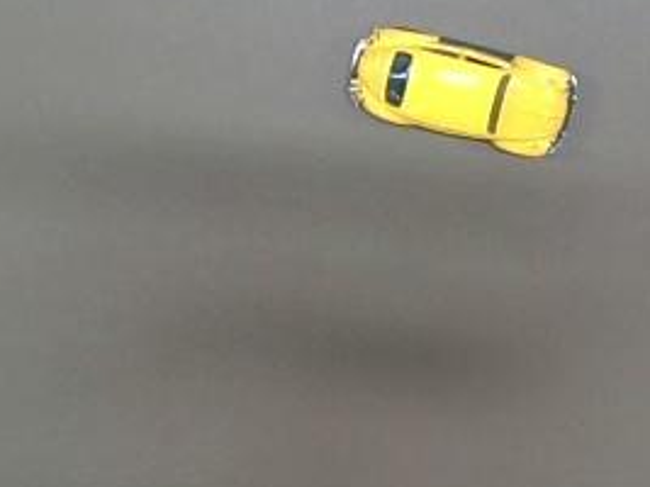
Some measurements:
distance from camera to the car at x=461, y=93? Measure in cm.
45.0 centimetres
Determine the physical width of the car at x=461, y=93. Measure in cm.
4.4 centimetres
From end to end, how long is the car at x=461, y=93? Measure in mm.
111 millimetres
